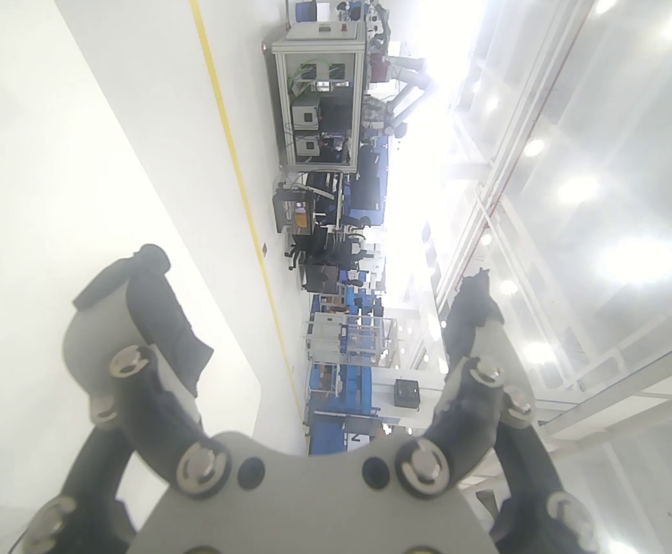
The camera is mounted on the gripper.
<question>Can you tell how much farther the camera is from the surface at 536,106 than from the grey cabinet located at 317,96 in feet? Round it.</question>
<answer>6 feet</answer>
<question>Farther one, the surface at 260,229 or the surface at 460,61?</question>
<answer>the surface at 460,61</answer>
<question>Could you figure out which of the surface at 19,97 and the surface at 252,314 is farther away?</question>
<answer>the surface at 252,314</answer>
